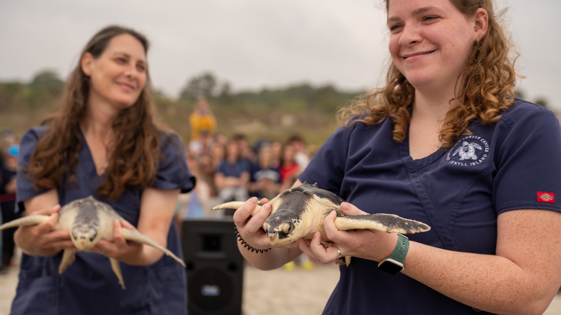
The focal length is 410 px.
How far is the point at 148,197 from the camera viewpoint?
90.7 inches

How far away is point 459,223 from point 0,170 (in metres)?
8.02

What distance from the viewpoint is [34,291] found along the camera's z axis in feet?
7.03

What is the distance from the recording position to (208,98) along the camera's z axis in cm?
3488

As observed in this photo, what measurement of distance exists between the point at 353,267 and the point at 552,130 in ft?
2.62

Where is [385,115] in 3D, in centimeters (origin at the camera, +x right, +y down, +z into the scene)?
(44, -18, 171)

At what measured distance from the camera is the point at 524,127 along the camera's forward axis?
1285mm

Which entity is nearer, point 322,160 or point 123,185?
point 322,160

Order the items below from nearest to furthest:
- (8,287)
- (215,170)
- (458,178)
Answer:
(458,178)
(8,287)
(215,170)

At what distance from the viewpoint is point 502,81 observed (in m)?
1.46

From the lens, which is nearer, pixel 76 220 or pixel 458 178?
pixel 458 178

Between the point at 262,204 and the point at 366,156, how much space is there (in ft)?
1.43

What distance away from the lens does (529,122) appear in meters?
1.29

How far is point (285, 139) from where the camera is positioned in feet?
85.0

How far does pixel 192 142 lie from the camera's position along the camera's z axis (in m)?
12.3

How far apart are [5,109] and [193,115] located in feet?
44.6

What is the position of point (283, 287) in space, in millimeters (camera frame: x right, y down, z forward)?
(53, 2036, 6430)

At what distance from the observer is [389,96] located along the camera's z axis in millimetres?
1754

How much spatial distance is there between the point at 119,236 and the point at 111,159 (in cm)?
53

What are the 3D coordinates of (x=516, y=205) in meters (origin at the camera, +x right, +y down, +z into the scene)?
(0.70, 0.14, 1.21)

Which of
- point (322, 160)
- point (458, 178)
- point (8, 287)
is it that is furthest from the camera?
point (8, 287)

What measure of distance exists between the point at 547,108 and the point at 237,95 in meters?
36.3

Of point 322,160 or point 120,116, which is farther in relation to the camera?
point 120,116
